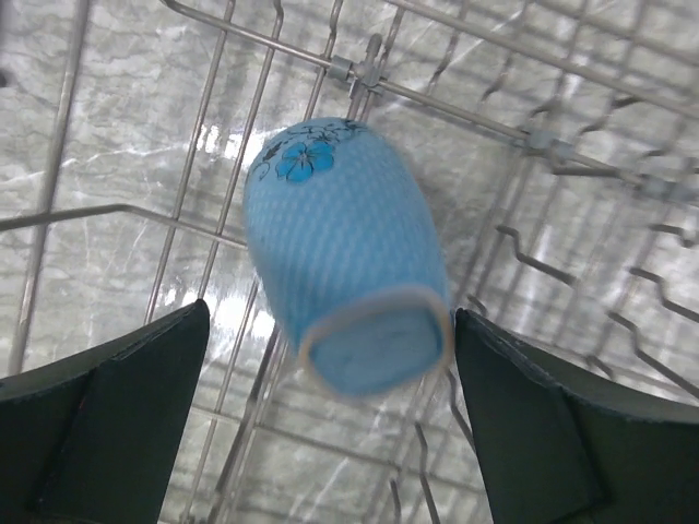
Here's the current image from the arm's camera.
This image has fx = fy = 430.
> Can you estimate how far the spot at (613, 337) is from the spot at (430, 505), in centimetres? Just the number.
18.3
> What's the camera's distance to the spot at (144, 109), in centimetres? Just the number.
25.8
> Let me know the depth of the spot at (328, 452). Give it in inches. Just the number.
12.3
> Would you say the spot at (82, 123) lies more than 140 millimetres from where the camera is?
Yes.
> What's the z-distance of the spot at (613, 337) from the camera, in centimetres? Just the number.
29.8
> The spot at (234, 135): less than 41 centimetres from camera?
Yes.
